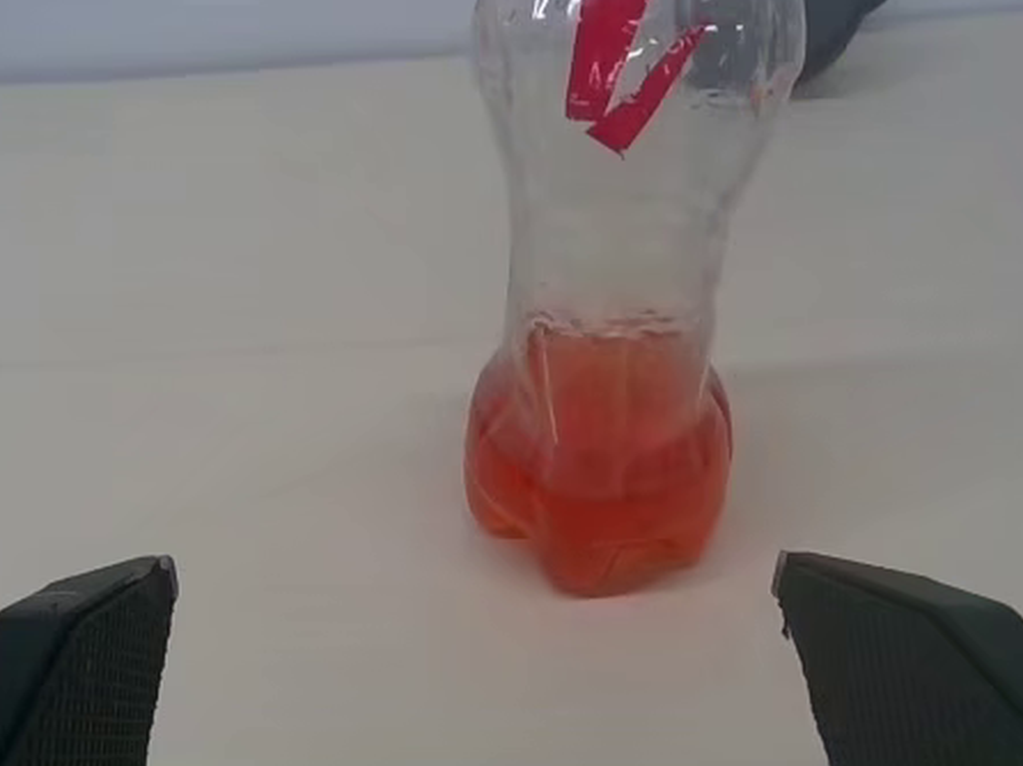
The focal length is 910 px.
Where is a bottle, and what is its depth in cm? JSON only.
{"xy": [638, 72], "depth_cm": 14.1}
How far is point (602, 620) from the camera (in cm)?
19.2
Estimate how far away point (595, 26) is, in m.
0.139
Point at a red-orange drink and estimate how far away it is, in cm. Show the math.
Position in the image: (631, 443)
Edges: (466, 457), (727, 469)
Span in pixels = √((727 − 466)² + (469 − 457)²) = 261 px
Physical span ≈ 5.9 cm
Distance = focal length × physical span ÷ span in pixels = 910 × 5.9 ÷ 261 = 20.6 cm
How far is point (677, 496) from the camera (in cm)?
19.5
